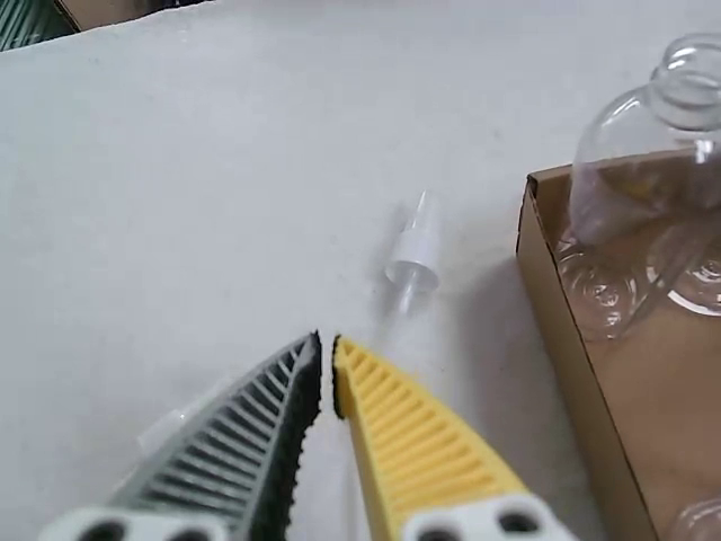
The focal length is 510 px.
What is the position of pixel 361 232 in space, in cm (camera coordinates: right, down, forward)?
(0.0, -1.9, 24.7)

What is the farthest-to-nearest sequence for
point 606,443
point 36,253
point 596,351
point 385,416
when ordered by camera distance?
point 36,253
point 596,351
point 606,443
point 385,416

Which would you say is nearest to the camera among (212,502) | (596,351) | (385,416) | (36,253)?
(212,502)

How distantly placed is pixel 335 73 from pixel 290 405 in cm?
25.5

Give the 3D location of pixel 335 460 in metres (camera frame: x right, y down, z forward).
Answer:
(-0.010, 0.071, 0.192)

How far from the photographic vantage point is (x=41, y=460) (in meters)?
0.208

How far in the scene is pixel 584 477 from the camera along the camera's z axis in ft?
0.581

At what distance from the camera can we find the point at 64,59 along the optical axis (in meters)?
0.361

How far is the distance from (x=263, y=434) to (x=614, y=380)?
147 mm

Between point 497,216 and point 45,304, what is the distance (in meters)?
0.223

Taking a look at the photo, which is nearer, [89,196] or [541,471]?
[541,471]

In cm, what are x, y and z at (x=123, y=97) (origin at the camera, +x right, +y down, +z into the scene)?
(-15.3, -11.3, 32.8)

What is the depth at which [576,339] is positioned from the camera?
165 millimetres

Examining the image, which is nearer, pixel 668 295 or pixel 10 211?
pixel 668 295

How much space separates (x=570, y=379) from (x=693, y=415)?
0.047 meters

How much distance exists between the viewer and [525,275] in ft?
0.708

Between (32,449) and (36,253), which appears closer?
(32,449)

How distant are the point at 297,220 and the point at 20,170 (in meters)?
0.183

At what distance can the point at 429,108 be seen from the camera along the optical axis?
0.935 ft

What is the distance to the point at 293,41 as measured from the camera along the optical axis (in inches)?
13.22

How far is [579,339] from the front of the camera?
16.1 cm

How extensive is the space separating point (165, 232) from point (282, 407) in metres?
0.187

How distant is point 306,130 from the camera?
11.40 inches
